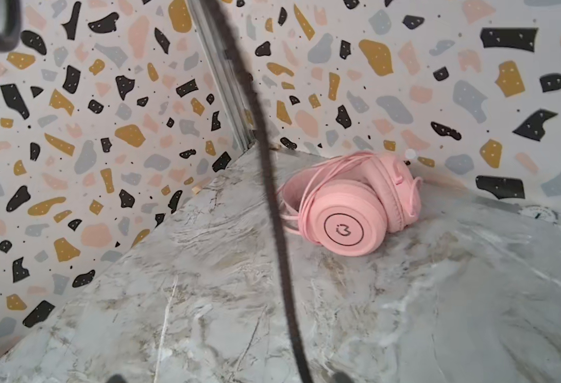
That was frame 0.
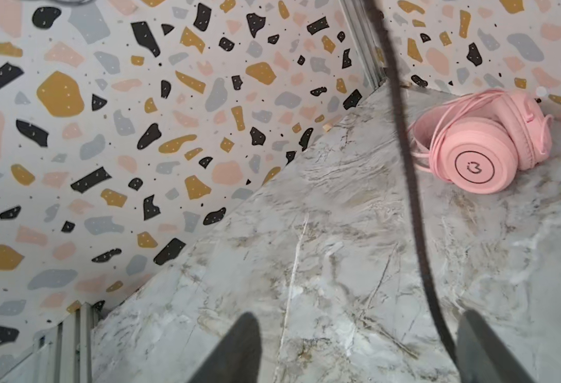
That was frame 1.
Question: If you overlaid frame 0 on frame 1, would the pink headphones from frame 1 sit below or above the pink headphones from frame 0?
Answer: Above

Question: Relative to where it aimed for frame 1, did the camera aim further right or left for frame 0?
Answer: Right

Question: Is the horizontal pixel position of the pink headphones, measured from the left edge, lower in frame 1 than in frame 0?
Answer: No

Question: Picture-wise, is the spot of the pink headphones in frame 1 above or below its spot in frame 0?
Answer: Above

